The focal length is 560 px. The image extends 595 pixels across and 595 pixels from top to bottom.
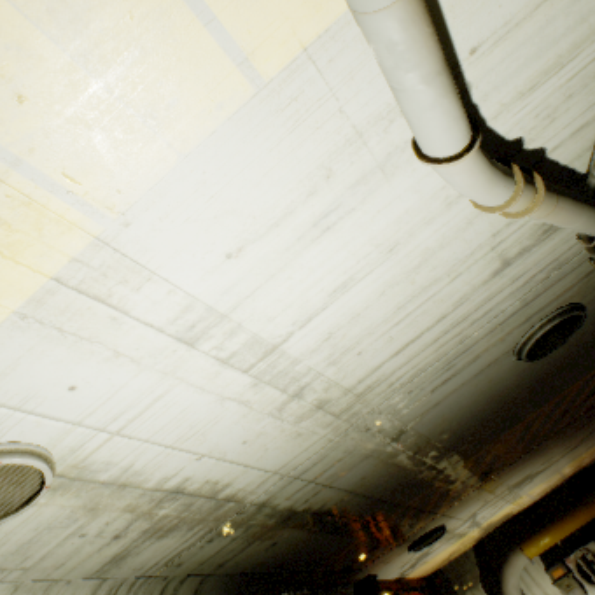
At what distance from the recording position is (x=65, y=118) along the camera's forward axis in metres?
1.88

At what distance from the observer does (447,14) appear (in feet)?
8.03

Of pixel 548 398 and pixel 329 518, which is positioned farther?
pixel 548 398

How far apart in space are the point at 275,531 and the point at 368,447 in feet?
5.20

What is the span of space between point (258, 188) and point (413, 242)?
1.42m

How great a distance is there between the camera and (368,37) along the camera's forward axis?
2102mm

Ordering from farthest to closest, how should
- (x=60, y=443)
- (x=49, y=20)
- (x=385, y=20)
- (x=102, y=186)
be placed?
(x=60, y=443), (x=102, y=186), (x=385, y=20), (x=49, y=20)

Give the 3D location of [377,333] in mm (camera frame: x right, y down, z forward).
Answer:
(572, 242, 4397)

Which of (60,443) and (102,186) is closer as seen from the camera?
(102,186)

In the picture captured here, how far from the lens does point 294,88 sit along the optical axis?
2.31 metres

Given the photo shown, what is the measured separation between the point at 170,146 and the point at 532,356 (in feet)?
17.5

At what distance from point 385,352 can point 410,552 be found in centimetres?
876

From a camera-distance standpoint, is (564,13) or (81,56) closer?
(81,56)

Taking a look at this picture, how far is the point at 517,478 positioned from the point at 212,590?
278 inches

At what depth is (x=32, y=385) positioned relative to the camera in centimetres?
286

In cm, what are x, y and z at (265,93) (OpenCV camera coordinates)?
(-14, -86, 226)

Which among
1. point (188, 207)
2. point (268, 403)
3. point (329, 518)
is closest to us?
point (188, 207)

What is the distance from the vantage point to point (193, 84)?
2050 mm

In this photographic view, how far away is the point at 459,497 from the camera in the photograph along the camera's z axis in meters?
10.5

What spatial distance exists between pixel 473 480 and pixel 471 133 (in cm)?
838

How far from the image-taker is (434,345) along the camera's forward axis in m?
5.12

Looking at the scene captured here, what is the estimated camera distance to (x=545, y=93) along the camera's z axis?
3.24m

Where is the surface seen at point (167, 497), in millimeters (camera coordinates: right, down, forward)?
(-1088, 1602, 4691)
